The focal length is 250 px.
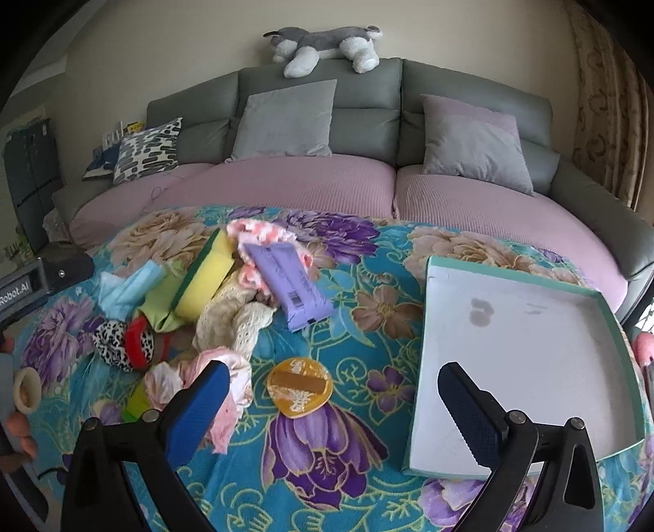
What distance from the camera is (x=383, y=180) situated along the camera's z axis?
663 millimetres

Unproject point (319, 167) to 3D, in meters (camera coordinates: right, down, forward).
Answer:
(-0.034, -0.357, 0.676)

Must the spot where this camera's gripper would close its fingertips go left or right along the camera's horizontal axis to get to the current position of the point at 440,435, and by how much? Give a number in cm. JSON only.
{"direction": "right", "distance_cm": 8.3}

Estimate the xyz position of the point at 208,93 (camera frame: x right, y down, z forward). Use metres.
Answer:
(-0.659, -1.052, 0.920)

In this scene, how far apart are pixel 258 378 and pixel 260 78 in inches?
49.99

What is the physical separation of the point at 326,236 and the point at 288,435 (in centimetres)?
28.3

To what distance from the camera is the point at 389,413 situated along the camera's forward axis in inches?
7.04

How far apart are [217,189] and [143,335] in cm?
51.0

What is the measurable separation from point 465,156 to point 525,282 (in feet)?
1.908

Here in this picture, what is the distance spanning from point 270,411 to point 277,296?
10.2cm

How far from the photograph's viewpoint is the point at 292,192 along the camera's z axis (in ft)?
1.738

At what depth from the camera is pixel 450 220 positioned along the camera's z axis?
45.2 cm

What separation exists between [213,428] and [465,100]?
1210 mm

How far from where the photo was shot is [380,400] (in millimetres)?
187

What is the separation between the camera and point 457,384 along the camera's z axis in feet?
0.287

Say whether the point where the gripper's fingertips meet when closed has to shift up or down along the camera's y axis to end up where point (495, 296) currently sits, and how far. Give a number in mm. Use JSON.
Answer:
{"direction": "up", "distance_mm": 27}

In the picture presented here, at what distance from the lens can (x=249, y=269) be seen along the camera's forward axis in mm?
231

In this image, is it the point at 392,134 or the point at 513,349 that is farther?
the point at 392,134

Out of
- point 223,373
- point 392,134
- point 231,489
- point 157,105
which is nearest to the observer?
point 223,373

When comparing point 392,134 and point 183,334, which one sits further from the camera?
point 392,134

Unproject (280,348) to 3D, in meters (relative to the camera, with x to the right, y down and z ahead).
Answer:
(-0.047, 0.055, 0.225)

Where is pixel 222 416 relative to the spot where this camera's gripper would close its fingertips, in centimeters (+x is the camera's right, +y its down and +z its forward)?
(-7.0, 4.5, 0.6)

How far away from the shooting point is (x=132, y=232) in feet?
1.358

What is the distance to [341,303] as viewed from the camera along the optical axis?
270 millimetres

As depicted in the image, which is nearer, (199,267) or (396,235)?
(199,267)

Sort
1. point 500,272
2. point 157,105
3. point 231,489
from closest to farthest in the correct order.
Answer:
point 231,489
point 500,272
point 157,105

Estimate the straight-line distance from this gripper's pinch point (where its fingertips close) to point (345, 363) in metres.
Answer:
0.090
